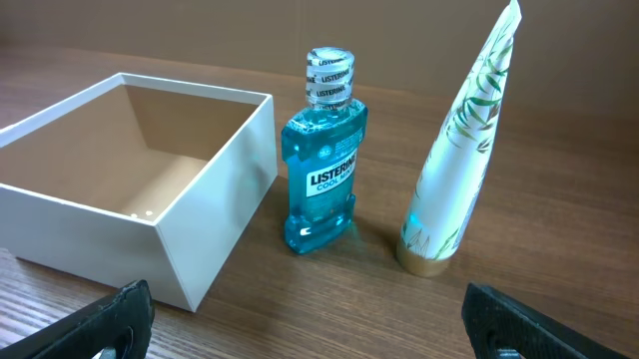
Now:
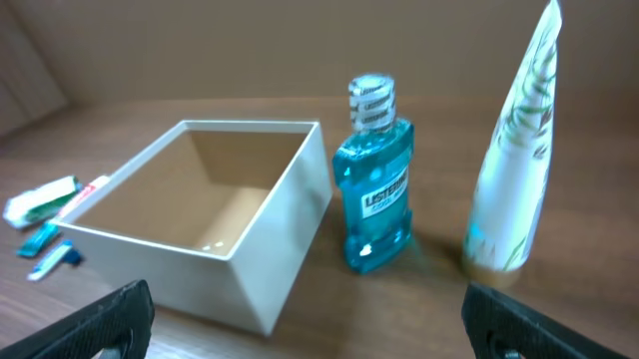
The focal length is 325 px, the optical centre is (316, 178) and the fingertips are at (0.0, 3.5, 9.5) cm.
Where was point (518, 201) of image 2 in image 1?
[457, 192]
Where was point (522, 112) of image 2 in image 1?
[473, 103]
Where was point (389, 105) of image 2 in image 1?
[347, 81]
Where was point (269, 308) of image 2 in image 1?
[197, 283]
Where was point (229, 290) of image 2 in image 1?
[154, 262]
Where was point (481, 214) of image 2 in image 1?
[422, 204]
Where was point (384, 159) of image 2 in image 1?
[335, 137]
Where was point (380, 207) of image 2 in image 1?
[326, 187]
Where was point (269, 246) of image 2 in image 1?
[204, 218]
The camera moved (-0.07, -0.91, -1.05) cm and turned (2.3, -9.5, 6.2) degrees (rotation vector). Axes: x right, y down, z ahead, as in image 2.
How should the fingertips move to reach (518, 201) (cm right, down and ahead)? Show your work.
Match in image 1: (457, 192)
Lens distortion: small
Without the rotation = (457, 192) rotated by (-2.3, 9.5, -6.2) degrees = (528, 187)
Parallax in y = 187 - 201 = -14 px
Pixels from centre = 187 - 178 = 9 px
Depth = (focal length * move down - pixels from centre * move ahead) / parallax = (325 * (-0.91) - 9 * (-1.05)) / (-14) = (-295.75 - (-9.45)) / (-14) = -286.3 / (-14) = 20.4 cm
Right of the camera ~ 12.8 cm
Down from the camera ~ 1.5 cm
From the fingertips = (right, down, depth) - fingertips = (12.8, 1.5, 20.4) - (0.0, 3.5, 9.5) = (12.8, -2.0, 10.9) cm
Would the fingertips close on that exact spot? no
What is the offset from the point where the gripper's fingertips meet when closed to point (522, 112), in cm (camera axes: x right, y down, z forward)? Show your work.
Match in image 1: (473, 103)
Lens distortion: small
Without the rotation = (473, 103) rotated by (-2.3, 9.5, -6.2) degrees = (534, 89)
Parallax in y = 89 - 112 = -23 px
Pixels from centre = 89 - 178 = -89 px
Depth = (focal length * move down - pixels from centre * move ahead) / parallax = (325 * (-0.91) - (-89) * (-1.05)) / (-23) = (-295.75 - 93.45) / (-23) = -389.2 / (-23) = 16.9 cm
Right of the camera = (x - centre x) * depth / focal length = (522 - 316) * 16.9 / 325 = 10.7 cm
Down from the camera = (y - centre y) * depth / focal length = (112 - 178) * 16.9 / 325 = -3.4 cm
From the fingertips = (right, down, depth) - fingertips = (10.7, -3.4, 16.9) - (0.0, 3.5, 9.5) = (10.7, -6.9, 7.4) cm
Would the fingertips close on that exact spot? no
